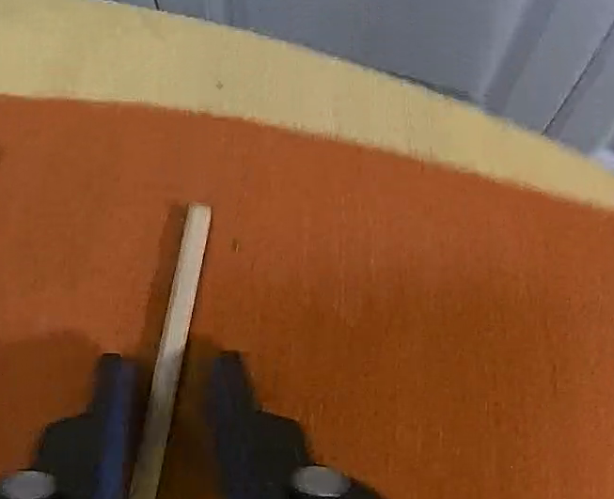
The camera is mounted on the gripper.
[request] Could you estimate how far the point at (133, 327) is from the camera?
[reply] roughly 13.0 cm
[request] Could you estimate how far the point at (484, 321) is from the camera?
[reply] roughly 13.6 cm
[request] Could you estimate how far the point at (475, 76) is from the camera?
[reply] roughly 56.5 cm
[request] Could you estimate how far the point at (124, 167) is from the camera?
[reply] roughly 14.5 cm
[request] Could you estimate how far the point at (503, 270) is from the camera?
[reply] roughly 14.1 cm
